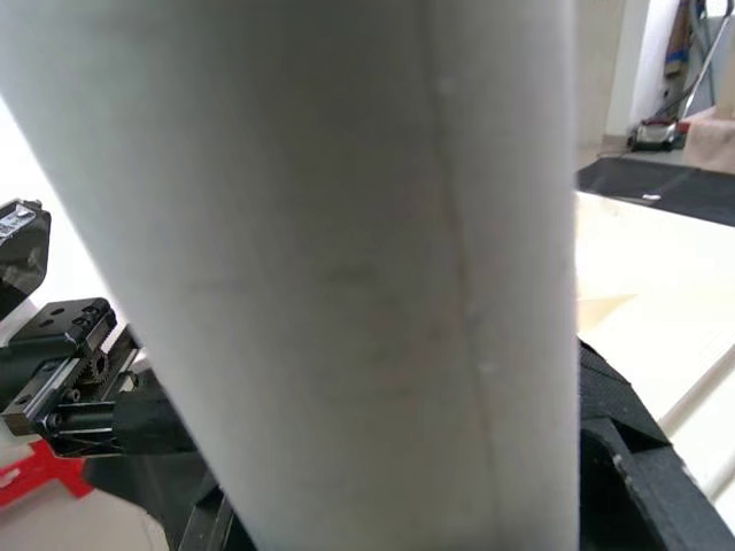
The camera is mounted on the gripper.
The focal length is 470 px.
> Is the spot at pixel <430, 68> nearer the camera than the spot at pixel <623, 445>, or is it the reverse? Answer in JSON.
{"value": "spot at pixel <430, 68>"}
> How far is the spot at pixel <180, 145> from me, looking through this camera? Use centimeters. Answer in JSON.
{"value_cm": 4.6}
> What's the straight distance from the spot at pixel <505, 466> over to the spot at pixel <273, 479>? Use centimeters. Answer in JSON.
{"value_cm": 3.1}
